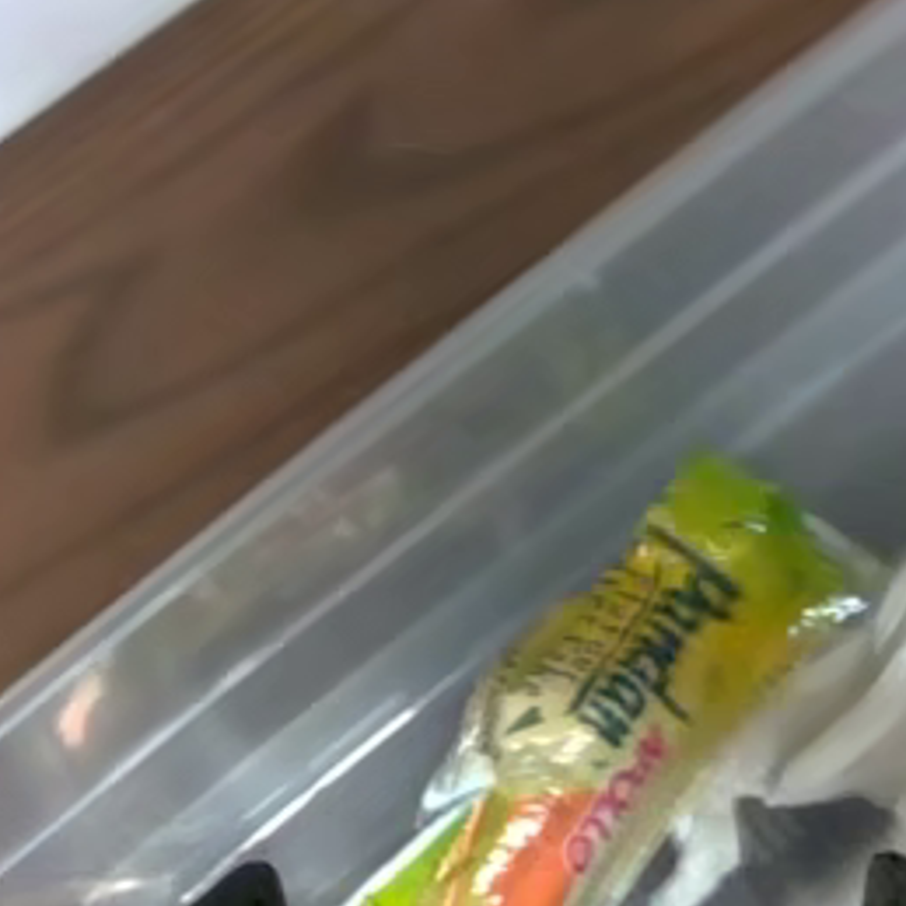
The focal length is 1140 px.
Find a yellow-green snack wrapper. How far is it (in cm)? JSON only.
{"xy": [638, 673], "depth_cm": 21.2}
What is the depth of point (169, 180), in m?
0.313
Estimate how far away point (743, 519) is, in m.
0.214
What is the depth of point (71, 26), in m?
0.315
